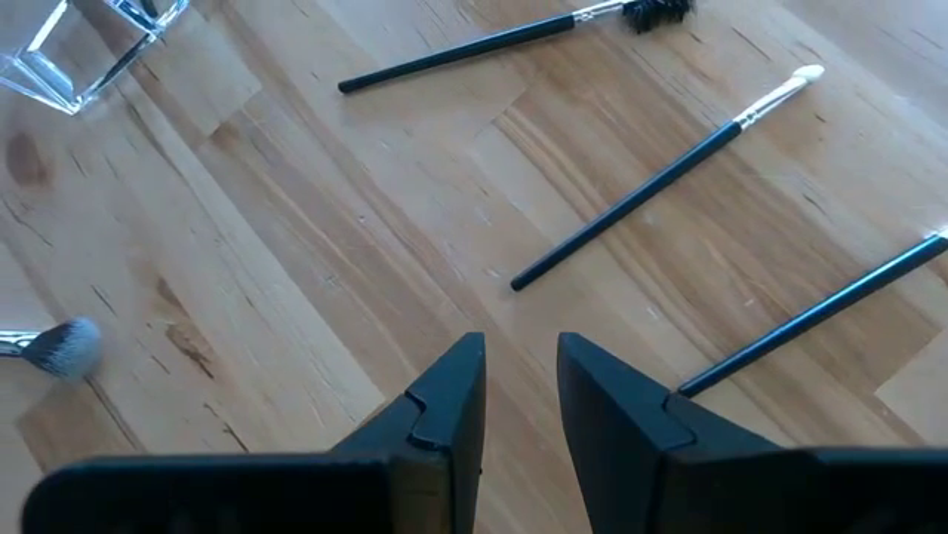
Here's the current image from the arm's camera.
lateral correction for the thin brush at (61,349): left
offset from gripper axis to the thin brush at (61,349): left 18.2 centimeters and down 4.2 centimeters
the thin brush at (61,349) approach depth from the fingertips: 7.2 centimeters
